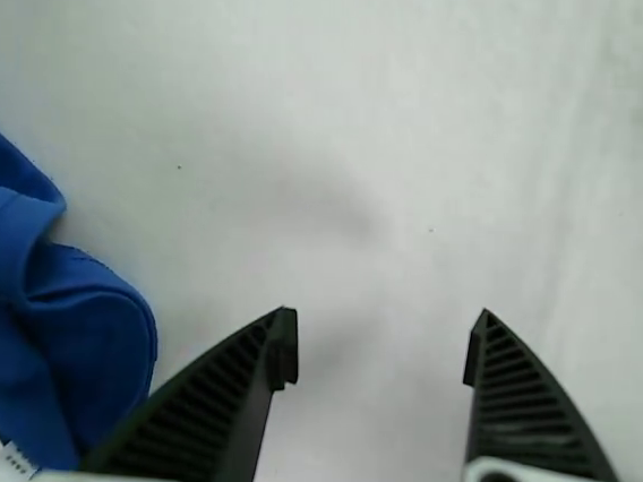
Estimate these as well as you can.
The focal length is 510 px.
the spot at (x=174, y=471) to the spot at (x=188, y=173) straight line (m)	0.100
closest to lens, the spot at (x=188, y=173) or the spot at (x=174, y=471)	spot at (x=174, y=471)
distance camera to the spot at (x=393, y=59) (m)	0.143
